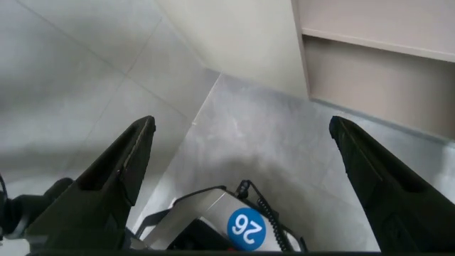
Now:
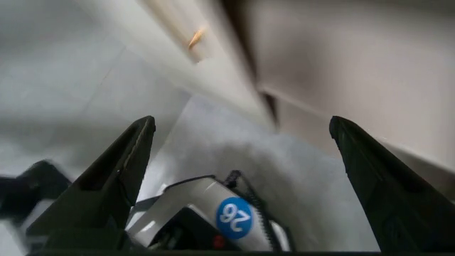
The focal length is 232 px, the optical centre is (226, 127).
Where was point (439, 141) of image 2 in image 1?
out of view
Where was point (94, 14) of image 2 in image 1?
out of view
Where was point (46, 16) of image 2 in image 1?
out of view
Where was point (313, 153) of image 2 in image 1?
hidden
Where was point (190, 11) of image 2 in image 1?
out of view
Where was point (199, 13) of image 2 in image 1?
out of view
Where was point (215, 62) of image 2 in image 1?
out of view
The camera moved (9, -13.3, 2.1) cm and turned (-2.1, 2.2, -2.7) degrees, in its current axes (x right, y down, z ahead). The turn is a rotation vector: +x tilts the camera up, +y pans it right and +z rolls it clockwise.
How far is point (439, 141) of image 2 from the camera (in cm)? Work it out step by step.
Same point in image 1: out of view, so can't triangulate
Depth by eye ≈ 33.4 cm
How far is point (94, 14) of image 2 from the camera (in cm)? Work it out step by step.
Same point in image 1: out of view, so can't triangulate
Depth by eye ≈ 51.3 cm
